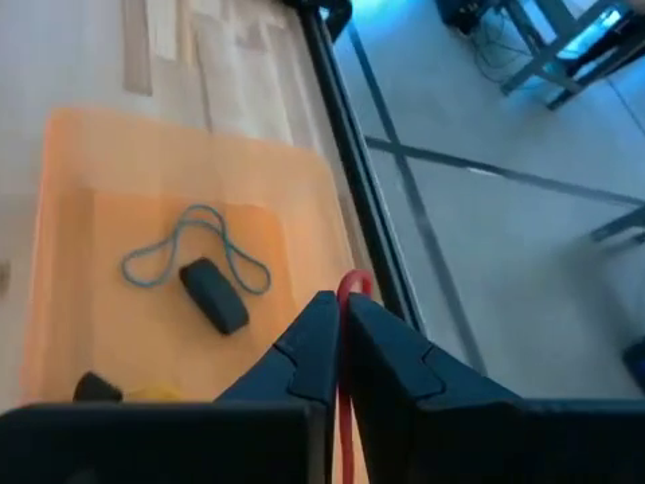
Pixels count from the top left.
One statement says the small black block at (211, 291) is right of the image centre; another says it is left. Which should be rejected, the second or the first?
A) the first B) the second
A
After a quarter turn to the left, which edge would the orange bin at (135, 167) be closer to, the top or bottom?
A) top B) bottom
B
